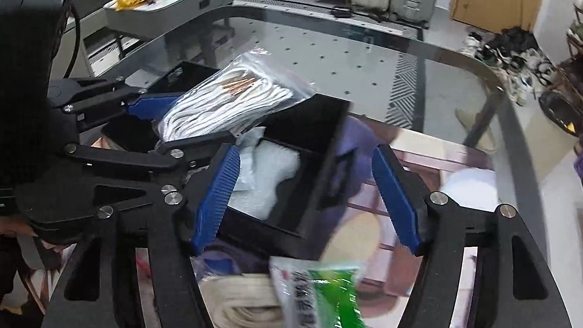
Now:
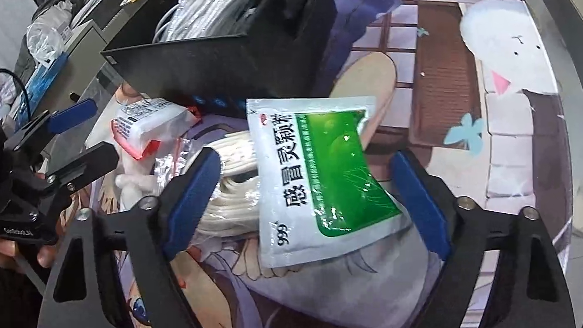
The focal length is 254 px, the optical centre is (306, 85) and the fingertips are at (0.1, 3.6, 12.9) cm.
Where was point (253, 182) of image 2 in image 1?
[271, 317]
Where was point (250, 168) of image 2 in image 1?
[266, 305]
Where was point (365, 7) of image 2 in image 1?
[365, 161]
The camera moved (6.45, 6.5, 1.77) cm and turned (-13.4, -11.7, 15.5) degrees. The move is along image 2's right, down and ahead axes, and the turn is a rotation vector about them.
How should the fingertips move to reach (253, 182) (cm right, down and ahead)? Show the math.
Same point in image 1: (271, 317)
Lens distortion: too large to triangulate
Depth ≈ 11.3 cm
Right of the camera ≈ -2.5 cm
Down from the camera ≈ 4.6 cm
From the fingertips = (right, down, depth) − fingertips = (-2.5, 4.6, 11.3) − (0.1, 3.6, 12.9) = (-2.6, 1.0, -1.6) cm
Between the fingers? maybe
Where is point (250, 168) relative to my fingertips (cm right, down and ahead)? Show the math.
Same point in image 1: (266, 305)
Lens distortion: too large to triangulate
Depth ≈ 12.2 cm
Right of the camera ≈ -2.8 cm
Down from the camera ≈ 4.2 cm
From the fingertips = (right, down, depth) − fingertips = (-2.8, 4.2, 12.2) − (0.1, 3.6, 12.9) = (-2.9, 0.6, -0.7) cm
Between the fingers? maybe
